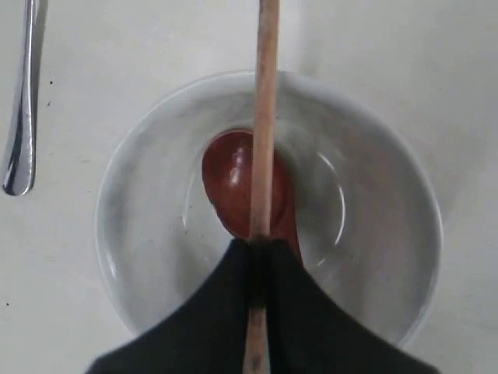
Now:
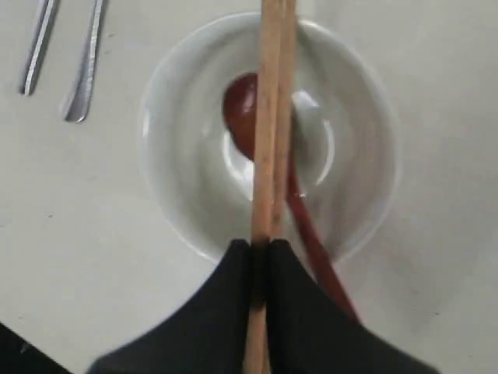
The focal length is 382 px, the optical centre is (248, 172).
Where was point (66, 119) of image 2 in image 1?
[8, 192]
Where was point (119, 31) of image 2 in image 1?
[57, 79]
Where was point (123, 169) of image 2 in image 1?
[87, 245]
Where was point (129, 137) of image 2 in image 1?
[90, 208]
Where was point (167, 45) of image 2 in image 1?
[122, 94]
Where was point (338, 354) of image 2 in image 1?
on the gripper
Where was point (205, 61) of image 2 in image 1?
[175, 131]
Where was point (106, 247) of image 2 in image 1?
[80, 334]
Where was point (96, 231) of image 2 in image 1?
[65, 318]
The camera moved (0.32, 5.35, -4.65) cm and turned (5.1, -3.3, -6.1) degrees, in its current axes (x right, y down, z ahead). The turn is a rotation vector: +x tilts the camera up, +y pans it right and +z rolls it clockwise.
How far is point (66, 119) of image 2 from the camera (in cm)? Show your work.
Match in image 1: (8, 192)
Lens distortion: small
Without the rotation = (8, 192) rotated by (-5.1, 3.3, 6.1) degrees = (34, 201)
Shift in y = 201 − 119 = 82 px
Pixels from centre = 201 − 172 = 29 px
Depth = (focal length × move down − pixels from centre × move ahead) / shift = (382 × 5.35 − 29 × (-4.65)) / 82 = (2043.7 − (-134.85)) / 82 = 2178.55 / 82 = 26.6 cm
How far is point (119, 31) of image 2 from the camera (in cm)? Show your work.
Match in image 1: (57, 79)
Lens distortion: small
Without the rotation = (57, 79) rotated by (-5.1, 3.3, 6.1) degrees = (96, 99)
Shift in y = 99 − 31 = 68 px
Pixels from centre = 99 − 172 = -73 px
Depth = (focal length × move down − pixels from centre × move ahead) / shift = (382 × 5.35 − (-73) × (-4.65)) / 68 = (2043.7 − 339.45) / 68 = 1704.25 / 68 = 25.1 cm
